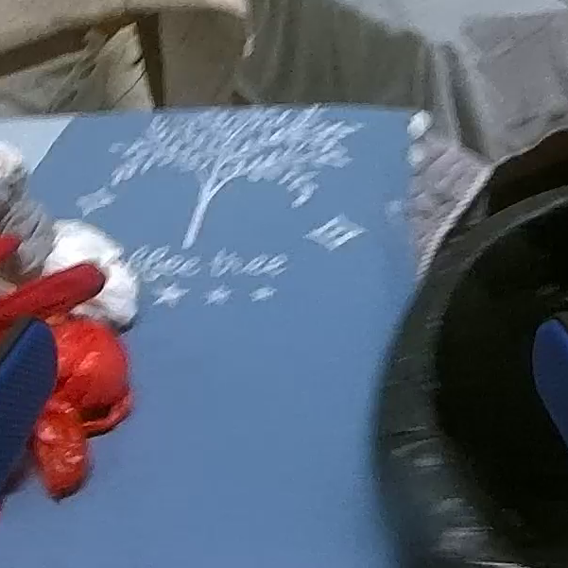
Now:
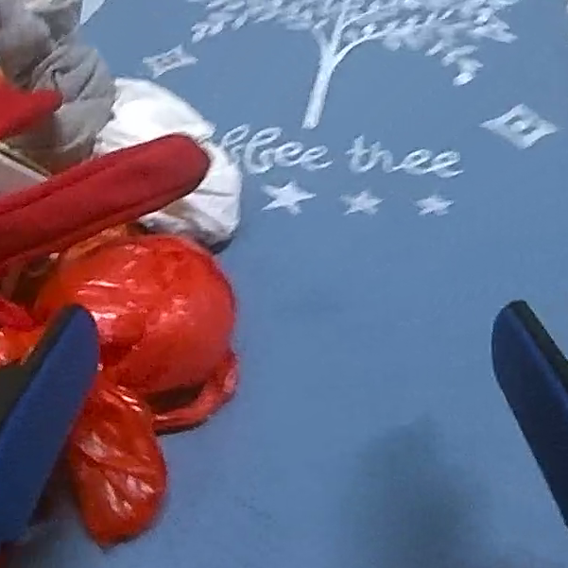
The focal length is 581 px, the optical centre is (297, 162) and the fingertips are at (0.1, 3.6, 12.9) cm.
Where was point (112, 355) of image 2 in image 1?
[58, 385]
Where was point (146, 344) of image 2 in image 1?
[75, 378]
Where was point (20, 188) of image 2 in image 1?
[1, 294]
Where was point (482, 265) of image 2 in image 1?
[291, 331]
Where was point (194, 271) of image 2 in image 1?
[102, 338]
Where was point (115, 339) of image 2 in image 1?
[58, 376]
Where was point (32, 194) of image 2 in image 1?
[8, 297]
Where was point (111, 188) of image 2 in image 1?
[53, 292]
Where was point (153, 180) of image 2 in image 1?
[78, 287]
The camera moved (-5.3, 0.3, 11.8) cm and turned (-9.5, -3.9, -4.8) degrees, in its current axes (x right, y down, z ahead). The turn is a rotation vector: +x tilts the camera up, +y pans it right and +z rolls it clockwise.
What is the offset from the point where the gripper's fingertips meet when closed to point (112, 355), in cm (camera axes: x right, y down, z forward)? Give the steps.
Match in image 1: (58, 385)
Lens distortion: too large to triangulate
Depth ≈ 13.7 cm
Right of the camera ≈ -4.7 cm
Down from the camera ≈ 4.9 cm
From the fingertips = (right, down, depth) - fingertips = (-4.7, 4.9, 13.7) - (0.1, 3.6, 12.9) = (-4.8, 1.3, 0.8) cm
Would closing now pinch that exact spot? maybe
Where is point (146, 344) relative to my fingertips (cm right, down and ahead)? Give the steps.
Match in image 1: (75, 378)
Lens distortion: too large to triangulate
Depth ≈ 14.0 cm
Right of the camera ≈ -3.8 cm
Down from the camera ≈ 4.7 cm
From the fingertips = (right, down, depth) - fingertips = (-3.8, 4.7, 14.0) - (0.1, 3.6, 12.9) = (-3.9, 1.1, 1.1) cm
Would closing now pinch that exact spot? maybe
